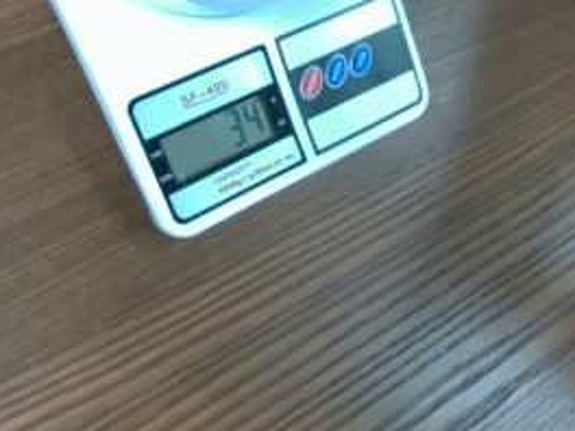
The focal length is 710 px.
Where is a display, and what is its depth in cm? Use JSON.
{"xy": [227, 133], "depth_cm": 29.9}
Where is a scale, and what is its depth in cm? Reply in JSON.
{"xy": [247, 90], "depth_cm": 30.1}
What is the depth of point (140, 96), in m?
0.28
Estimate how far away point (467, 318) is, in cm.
37.4
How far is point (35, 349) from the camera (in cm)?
28.3
